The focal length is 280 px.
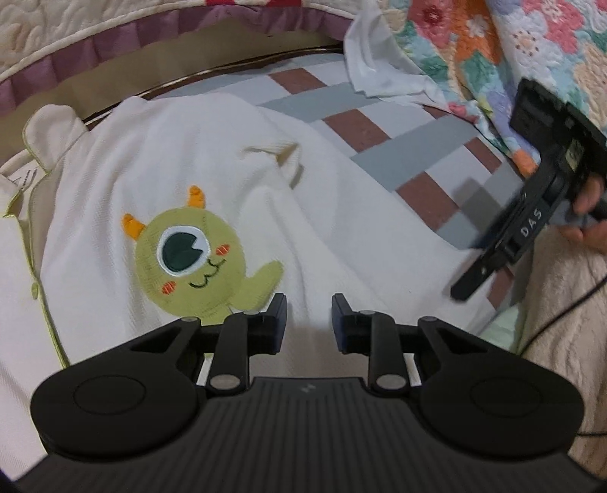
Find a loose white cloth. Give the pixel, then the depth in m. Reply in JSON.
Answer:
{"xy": [379, 68], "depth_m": 0.405}

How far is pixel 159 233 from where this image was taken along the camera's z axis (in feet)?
0.704

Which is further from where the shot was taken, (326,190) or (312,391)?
(326,190)

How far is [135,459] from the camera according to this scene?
0.120 feet

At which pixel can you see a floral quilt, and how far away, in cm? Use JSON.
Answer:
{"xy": [493, 46], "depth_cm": 33.6}

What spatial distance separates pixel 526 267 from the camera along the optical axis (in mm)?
287

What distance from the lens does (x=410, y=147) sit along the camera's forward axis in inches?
13.49

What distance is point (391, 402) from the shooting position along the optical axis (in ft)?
0.186

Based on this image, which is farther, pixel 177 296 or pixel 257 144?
pixel 257 144

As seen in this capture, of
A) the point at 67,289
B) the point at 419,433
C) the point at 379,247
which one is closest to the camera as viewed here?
the point at 419,433

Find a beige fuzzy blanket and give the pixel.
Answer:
(569, 322)

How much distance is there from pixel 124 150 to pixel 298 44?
350 millimetres

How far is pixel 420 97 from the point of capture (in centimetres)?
40.5

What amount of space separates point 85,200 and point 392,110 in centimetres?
41.5

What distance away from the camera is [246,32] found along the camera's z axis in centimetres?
32.9

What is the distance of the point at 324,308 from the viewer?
0.703 ft

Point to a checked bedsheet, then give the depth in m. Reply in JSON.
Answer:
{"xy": [429, 152], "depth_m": 0.347}

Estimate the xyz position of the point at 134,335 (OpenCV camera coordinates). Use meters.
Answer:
(-0.125, 0.060, 0.177)

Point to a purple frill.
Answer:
(86, 52)

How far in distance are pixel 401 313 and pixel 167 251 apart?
0.657 feet

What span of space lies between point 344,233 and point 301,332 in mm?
101

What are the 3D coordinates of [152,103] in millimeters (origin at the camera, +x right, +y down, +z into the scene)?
(-191, -188, 285)
